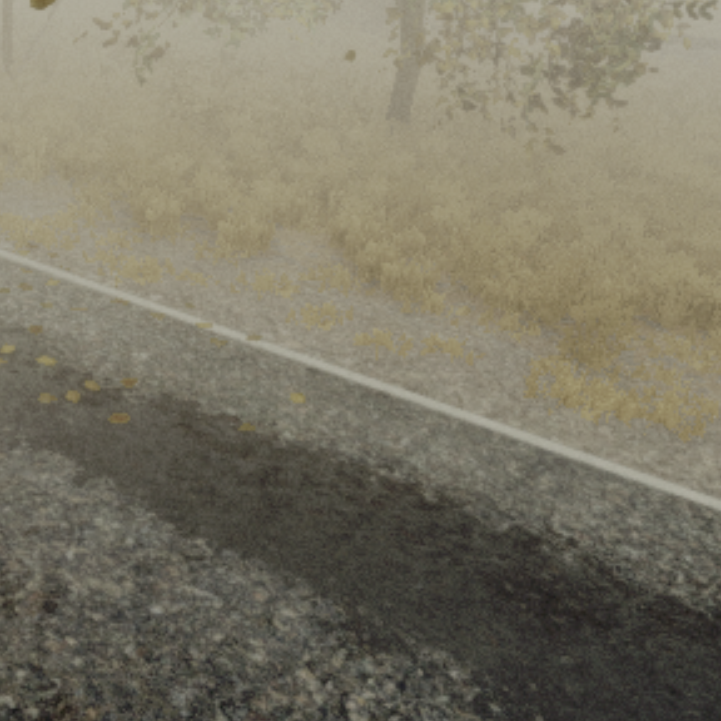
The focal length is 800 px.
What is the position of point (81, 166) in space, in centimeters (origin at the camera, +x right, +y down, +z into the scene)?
(-379, -262, 1047)

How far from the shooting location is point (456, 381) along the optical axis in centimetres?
701

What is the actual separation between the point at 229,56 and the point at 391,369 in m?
13.2

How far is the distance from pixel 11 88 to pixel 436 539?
12.5 m

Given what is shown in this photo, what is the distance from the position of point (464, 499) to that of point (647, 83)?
21.6 meters

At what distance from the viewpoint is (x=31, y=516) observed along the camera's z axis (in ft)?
13.4

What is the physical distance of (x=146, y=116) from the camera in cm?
1289

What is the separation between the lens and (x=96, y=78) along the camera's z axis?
1486 cm

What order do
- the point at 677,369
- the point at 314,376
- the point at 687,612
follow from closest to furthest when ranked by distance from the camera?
the point at 687,612 < the point at 314,376 < the point at 677,369

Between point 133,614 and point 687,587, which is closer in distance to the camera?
point 133,614

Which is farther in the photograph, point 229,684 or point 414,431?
point 414,431

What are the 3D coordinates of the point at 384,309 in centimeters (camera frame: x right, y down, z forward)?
(16, -48, 814)

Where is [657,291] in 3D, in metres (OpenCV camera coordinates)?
(2.89, -0.66, 9.06)

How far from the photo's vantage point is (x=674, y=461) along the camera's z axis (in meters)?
6.42

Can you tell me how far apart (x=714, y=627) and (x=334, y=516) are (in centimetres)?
200

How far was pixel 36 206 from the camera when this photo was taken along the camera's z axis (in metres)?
9.34

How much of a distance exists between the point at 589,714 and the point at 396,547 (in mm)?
1254

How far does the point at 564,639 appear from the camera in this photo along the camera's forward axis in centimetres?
416

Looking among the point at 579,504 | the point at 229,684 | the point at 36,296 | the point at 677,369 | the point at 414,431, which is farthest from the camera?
the point at 677,369

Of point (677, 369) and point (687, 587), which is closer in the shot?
point (687, 587)

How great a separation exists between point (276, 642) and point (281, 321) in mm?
4187

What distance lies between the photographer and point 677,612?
4557mm

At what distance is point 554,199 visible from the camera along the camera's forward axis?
458 inches
